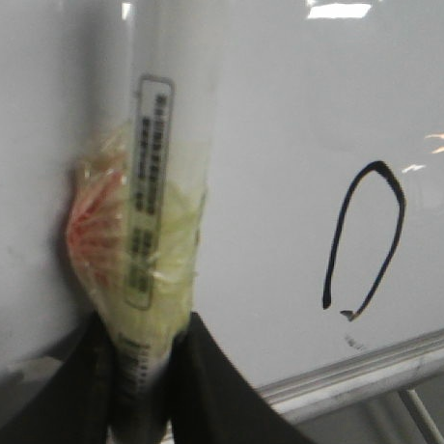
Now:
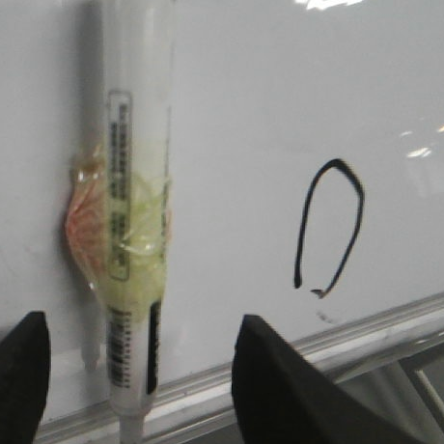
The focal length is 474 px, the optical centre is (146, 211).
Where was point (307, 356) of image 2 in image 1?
[331, 387]
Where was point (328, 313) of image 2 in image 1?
[357, 337]
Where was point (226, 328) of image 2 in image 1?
[242, 353]
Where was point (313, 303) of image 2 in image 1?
[342, 326]
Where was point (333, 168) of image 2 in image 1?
[374, 171]
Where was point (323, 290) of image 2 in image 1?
[354, 311]
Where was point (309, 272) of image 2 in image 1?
[339, 291]
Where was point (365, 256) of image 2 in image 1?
[401, 274]
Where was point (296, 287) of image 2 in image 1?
[325, 307]
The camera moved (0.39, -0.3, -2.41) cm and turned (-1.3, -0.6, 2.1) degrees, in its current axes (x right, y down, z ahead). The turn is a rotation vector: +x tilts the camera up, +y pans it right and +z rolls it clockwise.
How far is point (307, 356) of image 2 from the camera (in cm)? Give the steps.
In image 1: (331, 387)
Lens distortion: small
With the camera's turn undone = (331, 387) rotated by (1.3, 0.6, -2.1) degrees = (341, 369)
Disparity in x = 341 - 307 = 34 px
Pixels from centre = 341 - 146 = 195 px
Depth = (focal length * move right - pixels from centre * move ahead) / disparity = (474 * 0.39 - 195 * (-2.41)) / 34 = (184.86 - (-469.95)) / 34 = 654.81 / 34 = 19.3 cm
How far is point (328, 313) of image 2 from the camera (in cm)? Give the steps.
In image 1: (357, 337)
Lens distortion: small
With the camera's turn undone = (357, 337) rotated by (1.3, 0.6, -2.1) degrees = (366, 318)
Disparity in x = 366 - 328 = 38 px
Pixels from centre = 366 - 146 = 220 px
Depth = (focal length * move right - pixels from centre * move ahead) / disparity = (474 * 0.39 - 220 * (-2.41)) / 38 = (184.86 - (-530.2)) / 38 = 715.06 / 38 = 18.8 cm
